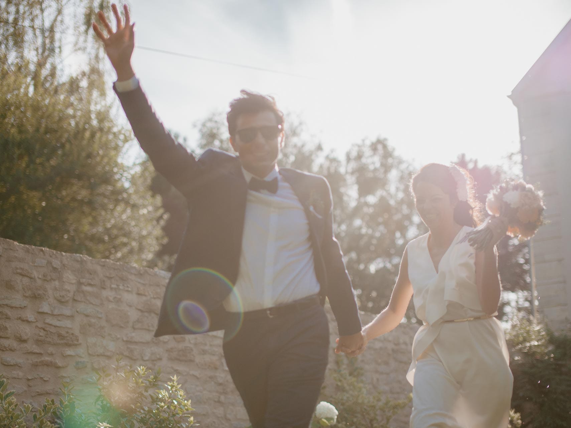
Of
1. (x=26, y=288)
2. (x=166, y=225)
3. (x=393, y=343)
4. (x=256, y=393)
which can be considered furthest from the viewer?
(x=166, y=225)

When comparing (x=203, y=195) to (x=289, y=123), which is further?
(x=289, y=123)

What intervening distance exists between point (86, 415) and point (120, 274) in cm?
205

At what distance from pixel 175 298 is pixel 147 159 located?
48.7ft

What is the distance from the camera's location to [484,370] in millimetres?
3348

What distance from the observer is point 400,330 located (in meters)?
10.3

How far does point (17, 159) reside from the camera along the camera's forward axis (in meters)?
11.9

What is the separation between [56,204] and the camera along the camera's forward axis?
12.5 metres

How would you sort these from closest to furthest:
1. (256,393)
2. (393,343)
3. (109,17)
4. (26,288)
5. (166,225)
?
(256,393), (26,288), (393,343), (109,17), (166,225)

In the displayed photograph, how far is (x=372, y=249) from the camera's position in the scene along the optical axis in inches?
1196

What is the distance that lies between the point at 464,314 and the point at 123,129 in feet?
38.6

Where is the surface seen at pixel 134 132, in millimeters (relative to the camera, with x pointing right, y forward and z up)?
(-670, 2810, 360)

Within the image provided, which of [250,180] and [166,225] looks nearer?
[250,180]

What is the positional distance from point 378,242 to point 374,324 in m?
26.7

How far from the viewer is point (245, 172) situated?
3.30 m

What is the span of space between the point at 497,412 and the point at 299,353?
4.17 ft

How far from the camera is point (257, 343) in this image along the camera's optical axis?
114 inches

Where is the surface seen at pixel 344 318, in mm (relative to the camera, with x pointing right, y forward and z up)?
(317, 3397, -563)

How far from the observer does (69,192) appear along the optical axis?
42.4 feet

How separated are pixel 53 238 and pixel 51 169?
4.52ft

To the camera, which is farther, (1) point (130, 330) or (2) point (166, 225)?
(2) point (166, 225)

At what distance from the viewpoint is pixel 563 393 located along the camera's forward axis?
7409mm

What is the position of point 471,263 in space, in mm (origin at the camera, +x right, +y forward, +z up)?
(1014, 3436, -271)
